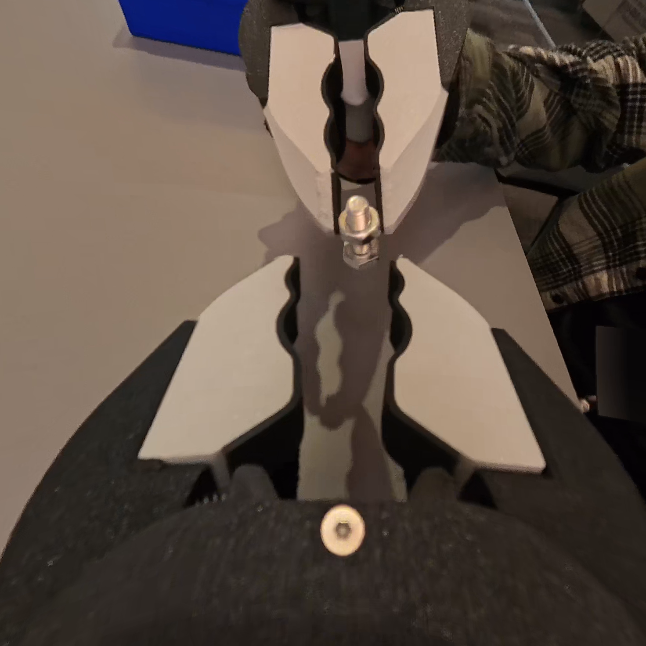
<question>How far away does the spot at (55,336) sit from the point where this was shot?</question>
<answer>Close to 0.225 metres.</answer>
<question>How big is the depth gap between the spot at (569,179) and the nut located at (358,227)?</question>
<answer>0.316 metres, approximately.</answer>
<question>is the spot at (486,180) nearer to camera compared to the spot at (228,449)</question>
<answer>No</answer>
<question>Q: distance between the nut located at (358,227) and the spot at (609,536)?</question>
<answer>I get 0.093 metres.</answer>
